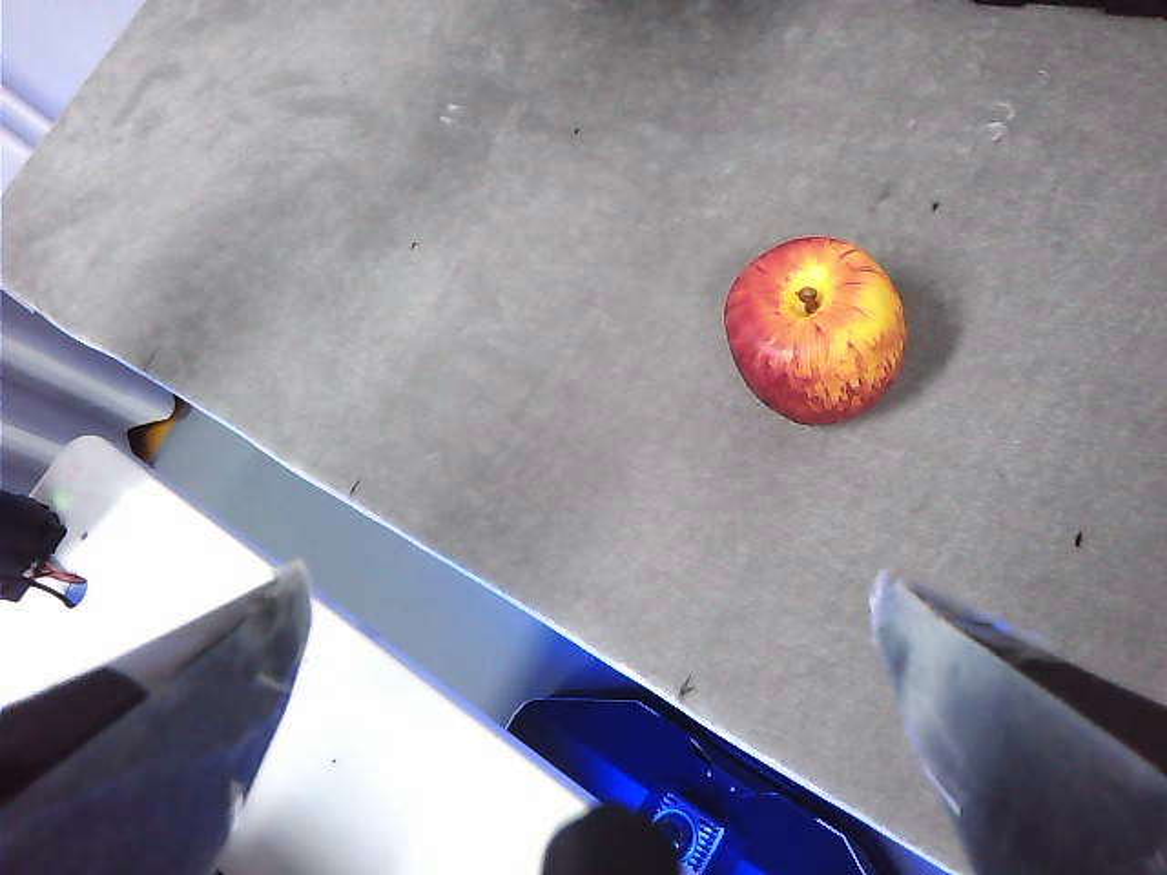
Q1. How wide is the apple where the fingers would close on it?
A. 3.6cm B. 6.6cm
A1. B

